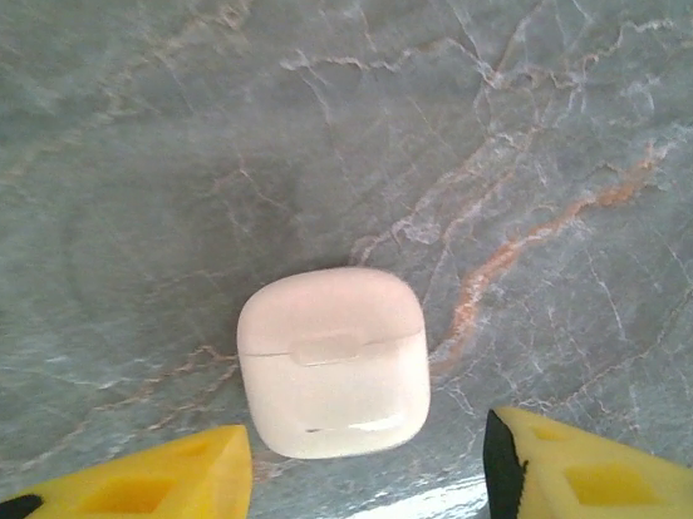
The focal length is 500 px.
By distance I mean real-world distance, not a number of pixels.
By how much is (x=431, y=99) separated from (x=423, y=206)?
2.9 centimetres

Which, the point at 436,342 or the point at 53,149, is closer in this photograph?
the point at 53,149

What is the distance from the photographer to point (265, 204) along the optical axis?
0.13 metres

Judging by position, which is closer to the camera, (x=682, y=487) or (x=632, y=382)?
(x=682, y=487)

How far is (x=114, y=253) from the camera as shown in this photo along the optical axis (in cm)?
12.2

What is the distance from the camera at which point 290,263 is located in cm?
13.1

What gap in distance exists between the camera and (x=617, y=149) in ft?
0.48

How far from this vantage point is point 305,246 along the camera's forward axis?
0.13m

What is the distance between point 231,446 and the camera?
0.269ft

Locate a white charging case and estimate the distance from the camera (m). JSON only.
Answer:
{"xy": [334, 359], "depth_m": 0.117}

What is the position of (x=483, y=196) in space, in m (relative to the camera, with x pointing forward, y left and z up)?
(0.140, -0.039, 0.018)

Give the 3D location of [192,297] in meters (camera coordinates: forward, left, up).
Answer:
(0.127, 0.039, -0.010)

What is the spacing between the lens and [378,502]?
0.474ft

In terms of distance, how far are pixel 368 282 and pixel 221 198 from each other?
4.3cm

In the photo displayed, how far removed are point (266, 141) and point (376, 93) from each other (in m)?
0.03

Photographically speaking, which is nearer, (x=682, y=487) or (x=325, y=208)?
(x=682, y=487)

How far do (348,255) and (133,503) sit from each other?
7.8 centimetres

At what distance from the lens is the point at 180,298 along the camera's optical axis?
0.13m
